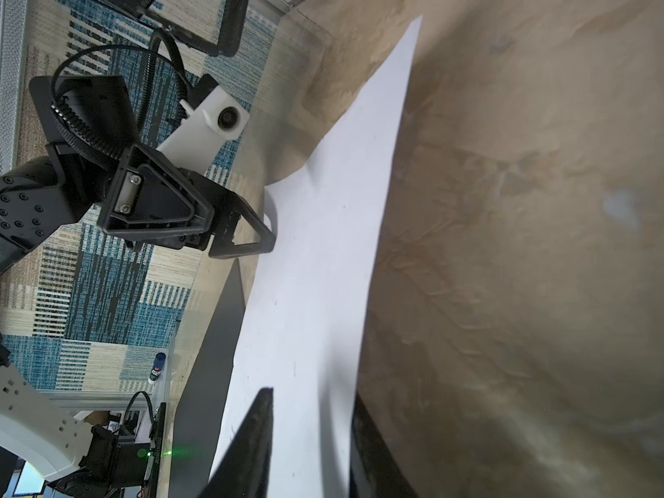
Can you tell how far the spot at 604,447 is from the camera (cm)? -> The range from the camera to the spot at 604,447 is 6.6cm.
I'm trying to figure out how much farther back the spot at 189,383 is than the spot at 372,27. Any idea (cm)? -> The spot at 189,383 is farther from the camera than the spot at 372,27 by 21.9cm.
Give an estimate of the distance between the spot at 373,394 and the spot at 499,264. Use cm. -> A string stretched from the spot at 373,394 to the spot at 499,264 would measure 6.8cm.
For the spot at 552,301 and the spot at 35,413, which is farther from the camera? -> Comparing the spot at 552,301 with the spot at 35,413, the object at greater depth is the spot at 35,413.
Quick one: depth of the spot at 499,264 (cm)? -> The camera's distance to the spot at 499,264 comes out to 9.1cm.
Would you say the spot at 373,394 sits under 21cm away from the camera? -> yes
